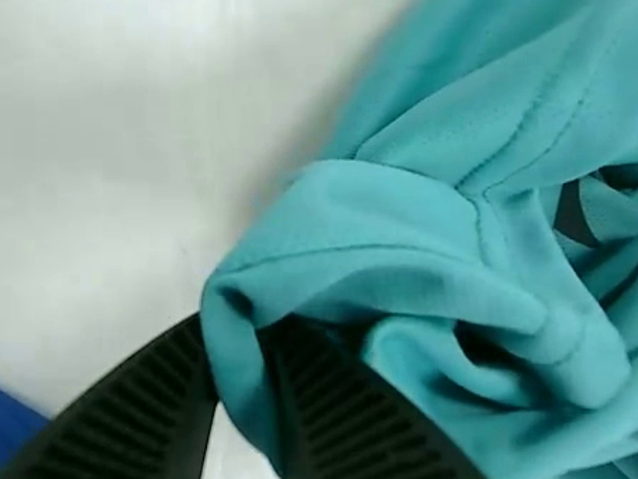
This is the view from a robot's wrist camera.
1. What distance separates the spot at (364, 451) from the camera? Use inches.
3.6 in.
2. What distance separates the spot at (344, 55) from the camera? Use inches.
7.7 in.
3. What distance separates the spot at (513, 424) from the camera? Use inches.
5.9 in.
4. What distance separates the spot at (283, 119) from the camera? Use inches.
7.8 in.
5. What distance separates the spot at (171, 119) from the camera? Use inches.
7.8 in.
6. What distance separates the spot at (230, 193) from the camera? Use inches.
7.9 in.
